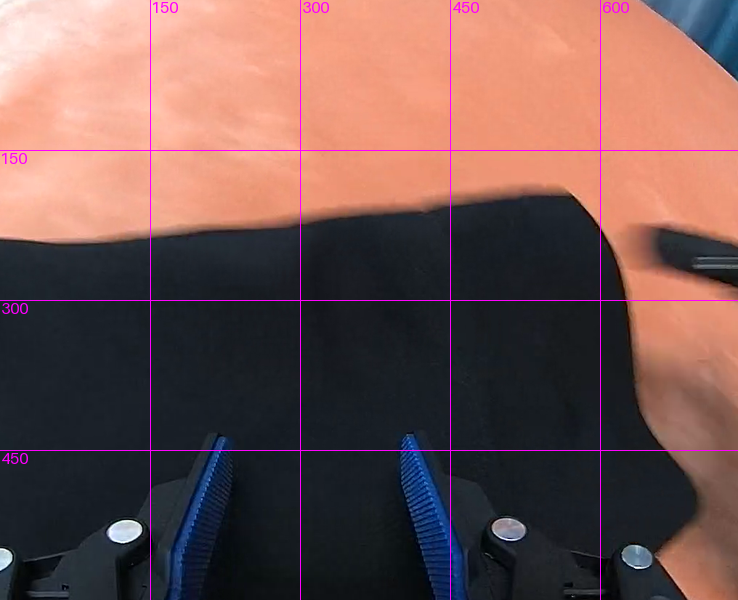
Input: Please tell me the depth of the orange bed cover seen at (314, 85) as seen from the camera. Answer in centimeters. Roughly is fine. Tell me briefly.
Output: The depth is 30 cm.
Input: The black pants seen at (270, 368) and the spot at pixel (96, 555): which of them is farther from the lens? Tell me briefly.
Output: It's the black pants seen at (270, 368).
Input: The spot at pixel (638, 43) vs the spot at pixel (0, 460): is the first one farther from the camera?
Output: Yes.
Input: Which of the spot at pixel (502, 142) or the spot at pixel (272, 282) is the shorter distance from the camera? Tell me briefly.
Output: The spot at pixel (272, 282) sits closer.
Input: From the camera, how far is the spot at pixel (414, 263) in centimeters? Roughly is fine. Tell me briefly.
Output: About 18 cm.
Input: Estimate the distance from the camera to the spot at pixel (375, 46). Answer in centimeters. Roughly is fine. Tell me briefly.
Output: 34 cm from the camera.
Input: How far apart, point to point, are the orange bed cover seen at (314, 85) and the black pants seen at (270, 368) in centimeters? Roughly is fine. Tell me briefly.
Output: roughly 23 cm
